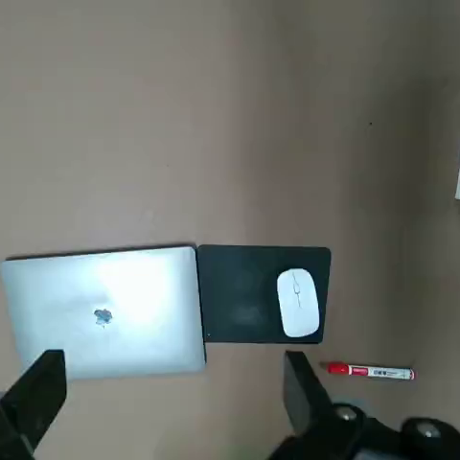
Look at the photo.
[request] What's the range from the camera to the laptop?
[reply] ~59.3 cm
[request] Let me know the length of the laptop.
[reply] ~30.7 cm
